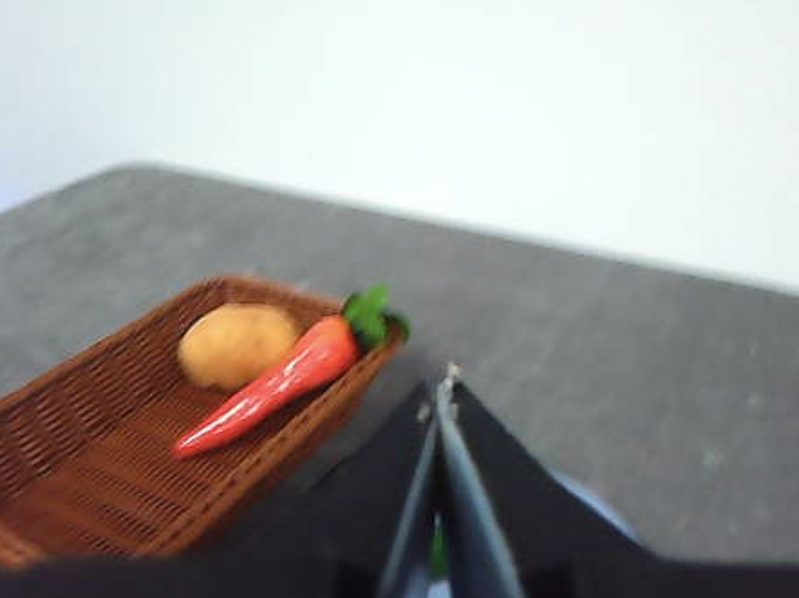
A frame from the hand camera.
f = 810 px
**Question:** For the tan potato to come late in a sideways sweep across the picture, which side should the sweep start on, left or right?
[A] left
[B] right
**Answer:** B

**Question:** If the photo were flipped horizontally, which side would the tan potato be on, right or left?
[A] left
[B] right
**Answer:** B

